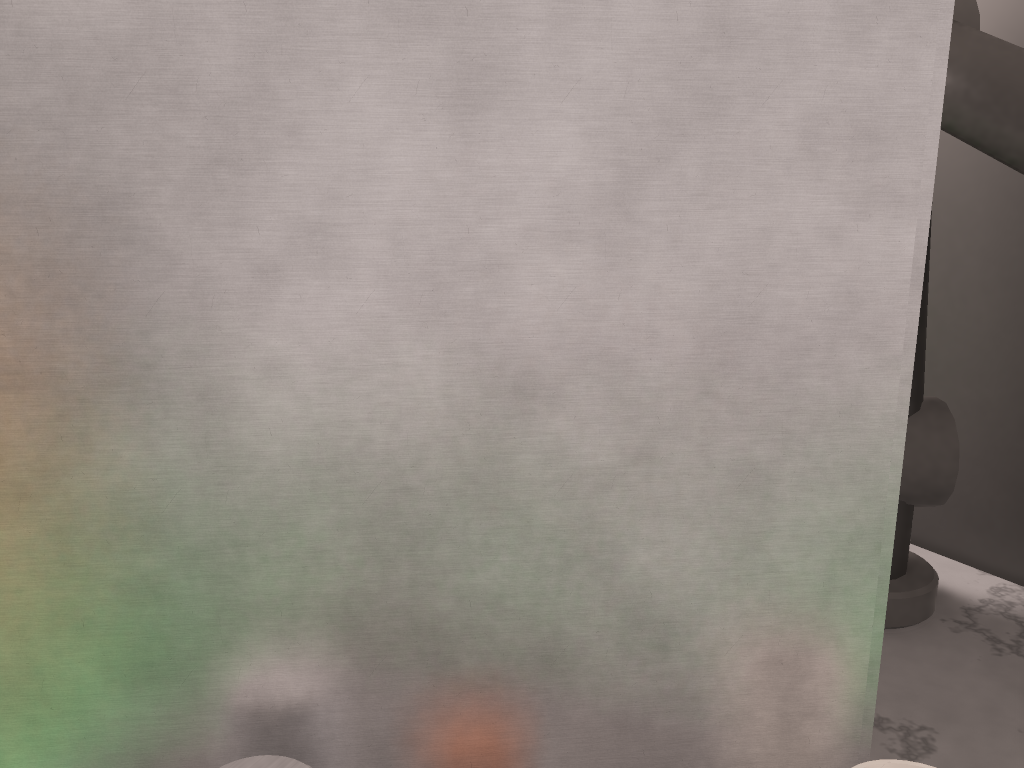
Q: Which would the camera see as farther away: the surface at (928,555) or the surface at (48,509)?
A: the surface at (928,555)
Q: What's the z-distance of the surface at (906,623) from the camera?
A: ~0.837 meters
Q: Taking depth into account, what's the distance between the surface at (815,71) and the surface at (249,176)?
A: ~0.261 meters
